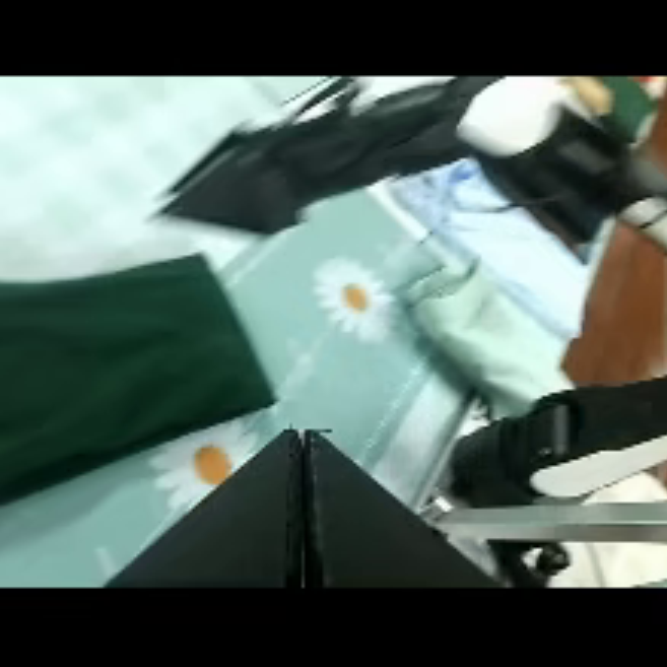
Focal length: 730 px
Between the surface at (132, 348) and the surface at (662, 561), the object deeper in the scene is the surface at (662, 561).
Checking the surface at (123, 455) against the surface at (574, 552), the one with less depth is the surface at (123, 455).
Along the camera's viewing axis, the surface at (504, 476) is 73 centimetres out.
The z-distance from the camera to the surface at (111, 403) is 62 centimetres.
